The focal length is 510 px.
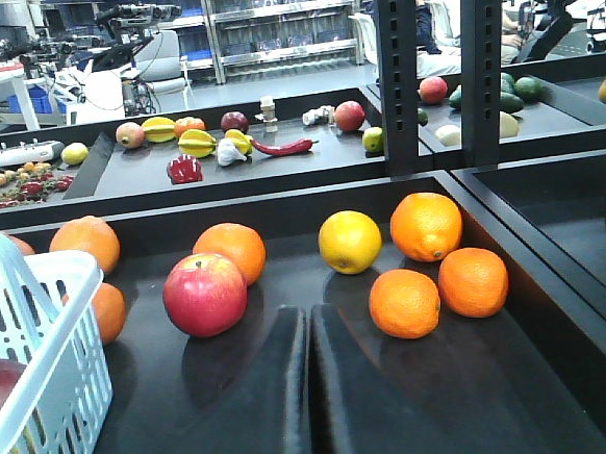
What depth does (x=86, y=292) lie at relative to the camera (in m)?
0.446

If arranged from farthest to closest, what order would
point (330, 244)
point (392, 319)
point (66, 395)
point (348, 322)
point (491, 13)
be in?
point (491, 13) → point (330, 244) → point (348, 322) → point (392, 319) → point (66, 395)

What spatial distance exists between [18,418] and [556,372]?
0.430m

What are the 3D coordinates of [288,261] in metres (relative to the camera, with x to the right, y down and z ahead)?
(-0.021, 0.052, 0.768)

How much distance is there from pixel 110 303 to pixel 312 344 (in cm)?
55.8

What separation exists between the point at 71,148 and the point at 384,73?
986mm

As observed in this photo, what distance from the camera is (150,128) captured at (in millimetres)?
1520

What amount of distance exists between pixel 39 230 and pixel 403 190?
0.574 m

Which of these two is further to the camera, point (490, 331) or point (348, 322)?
point (348, 322)

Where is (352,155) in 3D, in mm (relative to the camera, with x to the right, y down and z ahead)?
(113, -163, 1190)

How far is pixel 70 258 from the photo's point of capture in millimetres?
496

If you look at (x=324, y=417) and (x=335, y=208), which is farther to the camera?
(x=335, y=208)

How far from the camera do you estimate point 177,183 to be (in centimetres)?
107.6

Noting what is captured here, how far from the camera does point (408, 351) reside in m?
0.539

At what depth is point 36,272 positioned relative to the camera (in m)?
0.500

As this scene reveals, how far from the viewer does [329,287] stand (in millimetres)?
682

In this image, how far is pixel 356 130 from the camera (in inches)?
54.48

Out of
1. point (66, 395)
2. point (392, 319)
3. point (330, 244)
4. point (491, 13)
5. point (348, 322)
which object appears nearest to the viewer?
point (66, 395)

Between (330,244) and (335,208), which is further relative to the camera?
(335,208)

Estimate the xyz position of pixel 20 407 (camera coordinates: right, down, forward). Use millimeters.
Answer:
(-170, 109, 319)

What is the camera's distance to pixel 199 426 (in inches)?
2.87

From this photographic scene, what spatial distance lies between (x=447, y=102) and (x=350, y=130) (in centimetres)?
33.6

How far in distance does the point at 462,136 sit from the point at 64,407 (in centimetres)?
71.1
